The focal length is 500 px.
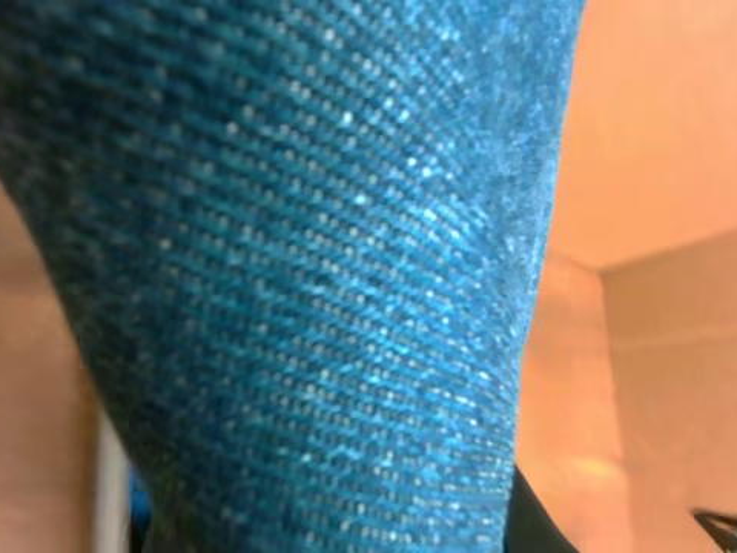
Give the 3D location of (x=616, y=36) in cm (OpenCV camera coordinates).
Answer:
(23.3, -22.6, 46.1)

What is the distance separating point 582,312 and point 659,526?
423mm

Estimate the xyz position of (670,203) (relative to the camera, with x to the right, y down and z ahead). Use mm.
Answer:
(497, -120, 807)

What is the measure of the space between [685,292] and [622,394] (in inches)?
9.44

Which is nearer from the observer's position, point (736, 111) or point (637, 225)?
point (736, 111)

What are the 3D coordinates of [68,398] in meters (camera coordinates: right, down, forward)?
(-0.239, 0.097, 0.399)

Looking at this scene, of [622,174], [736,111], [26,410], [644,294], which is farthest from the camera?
[644,294]

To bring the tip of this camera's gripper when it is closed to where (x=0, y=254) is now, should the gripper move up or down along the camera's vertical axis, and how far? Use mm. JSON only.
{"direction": "up", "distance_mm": 51}

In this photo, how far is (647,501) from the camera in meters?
0.946

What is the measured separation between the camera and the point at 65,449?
1.280ft

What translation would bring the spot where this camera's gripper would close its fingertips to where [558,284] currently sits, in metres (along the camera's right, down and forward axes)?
(0.367, -0.018, 0.864)

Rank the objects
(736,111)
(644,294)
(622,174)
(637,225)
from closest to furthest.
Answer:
(736,111) < (622,174) < (637,225) < (644,294)

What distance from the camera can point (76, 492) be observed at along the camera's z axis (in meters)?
0.389

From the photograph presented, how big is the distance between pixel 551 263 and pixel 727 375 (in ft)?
1.232

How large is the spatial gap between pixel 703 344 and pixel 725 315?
0.067 metres

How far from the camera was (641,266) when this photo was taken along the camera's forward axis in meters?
1.040

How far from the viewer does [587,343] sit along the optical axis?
3.261 ft

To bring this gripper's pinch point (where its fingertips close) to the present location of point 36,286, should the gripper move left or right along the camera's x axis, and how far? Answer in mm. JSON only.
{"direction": "left", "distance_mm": 266}

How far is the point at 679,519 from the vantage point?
90.5 cm

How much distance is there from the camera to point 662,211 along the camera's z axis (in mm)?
838

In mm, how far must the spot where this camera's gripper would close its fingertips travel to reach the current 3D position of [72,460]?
393

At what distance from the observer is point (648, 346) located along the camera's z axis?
1004 mm

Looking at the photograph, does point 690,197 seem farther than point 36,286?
Yes

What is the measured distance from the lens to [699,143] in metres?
0.643

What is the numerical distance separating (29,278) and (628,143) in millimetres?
675

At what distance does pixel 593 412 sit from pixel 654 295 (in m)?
0.277
